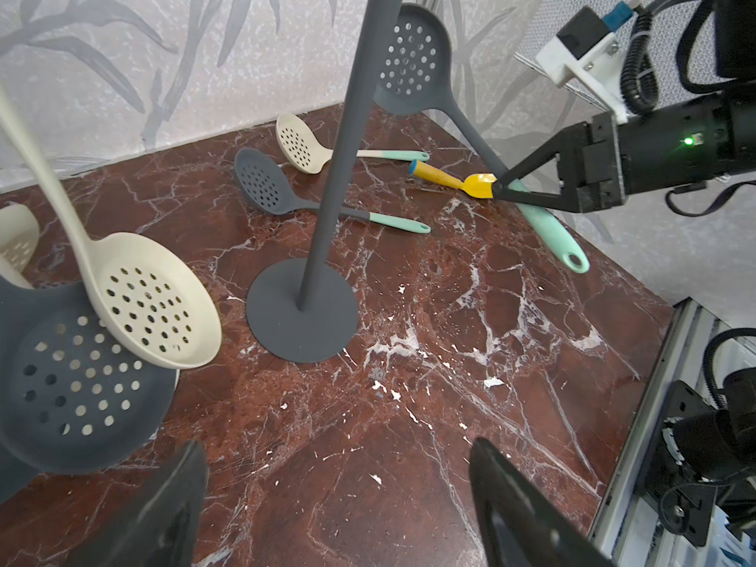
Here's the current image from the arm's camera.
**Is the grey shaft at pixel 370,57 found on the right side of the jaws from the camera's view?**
Yes

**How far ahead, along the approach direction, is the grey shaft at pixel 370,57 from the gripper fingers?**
Approximately 17.6 cm

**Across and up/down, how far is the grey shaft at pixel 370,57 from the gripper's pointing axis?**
Right by 1.8 cm, then up by 10.3 cm

